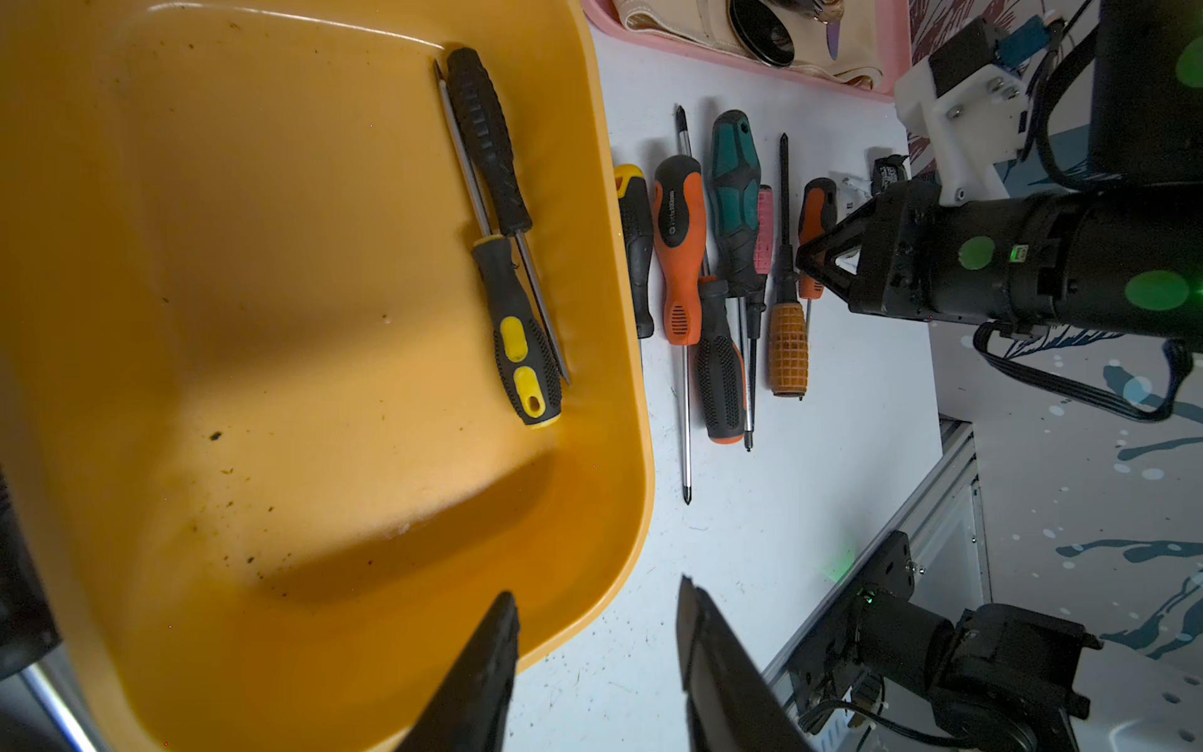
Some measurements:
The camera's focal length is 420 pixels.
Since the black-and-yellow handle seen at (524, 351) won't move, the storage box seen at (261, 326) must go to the right in the image to meet it.
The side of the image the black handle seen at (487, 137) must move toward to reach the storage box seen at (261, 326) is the left.
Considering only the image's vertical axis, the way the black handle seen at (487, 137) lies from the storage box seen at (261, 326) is up.
